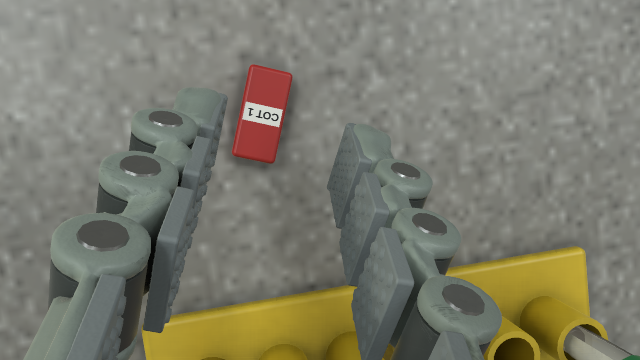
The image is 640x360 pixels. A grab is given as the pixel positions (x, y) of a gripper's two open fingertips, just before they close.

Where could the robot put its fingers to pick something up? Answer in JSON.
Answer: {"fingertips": [[211, 103], [308, 124]]}

